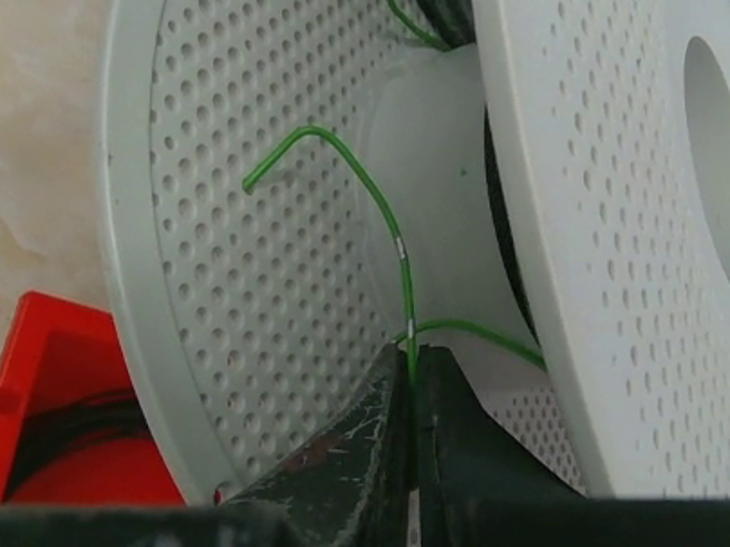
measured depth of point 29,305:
9.7 inches.
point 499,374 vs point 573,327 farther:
Point 499,374.
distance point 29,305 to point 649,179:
7.8 inches.
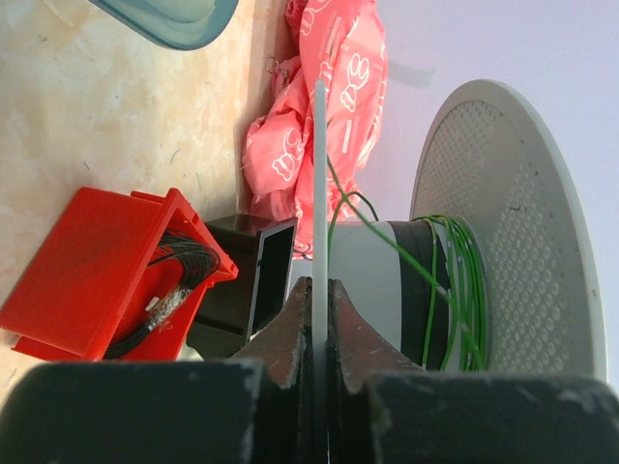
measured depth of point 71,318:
9.6 inches.
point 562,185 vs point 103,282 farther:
Point 103,282.
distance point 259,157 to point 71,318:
12.2 inches.
